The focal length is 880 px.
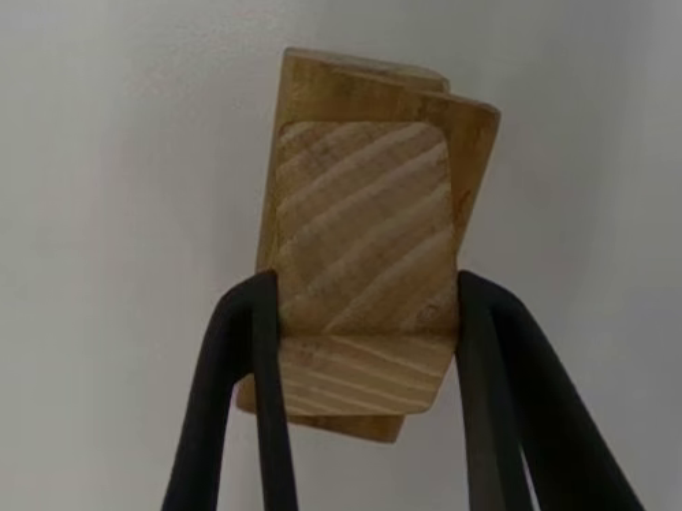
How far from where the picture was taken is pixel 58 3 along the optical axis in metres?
0.174

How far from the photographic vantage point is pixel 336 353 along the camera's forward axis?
4.87 inches

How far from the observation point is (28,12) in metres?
0.174

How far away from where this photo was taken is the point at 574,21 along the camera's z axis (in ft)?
0.577

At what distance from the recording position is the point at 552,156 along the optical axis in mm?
182

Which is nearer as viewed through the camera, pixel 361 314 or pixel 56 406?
pixel 361 314

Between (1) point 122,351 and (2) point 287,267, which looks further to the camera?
(1) point 122,351

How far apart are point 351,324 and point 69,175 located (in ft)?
0.288

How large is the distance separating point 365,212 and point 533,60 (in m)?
0.070

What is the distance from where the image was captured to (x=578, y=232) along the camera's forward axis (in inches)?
7.35

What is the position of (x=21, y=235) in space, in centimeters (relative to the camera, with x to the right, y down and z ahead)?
(-6.8, -0.4, 18.6)

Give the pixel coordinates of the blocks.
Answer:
[368,247]

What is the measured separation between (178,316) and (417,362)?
0.081 m

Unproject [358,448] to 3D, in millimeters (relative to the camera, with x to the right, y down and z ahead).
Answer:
(4, 45, 200)

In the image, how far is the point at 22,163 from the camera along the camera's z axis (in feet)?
0.597

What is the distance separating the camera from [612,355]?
0.637 ft

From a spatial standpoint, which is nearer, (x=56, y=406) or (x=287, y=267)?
(x=287, y=267)

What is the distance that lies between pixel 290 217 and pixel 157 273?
7.2 cm
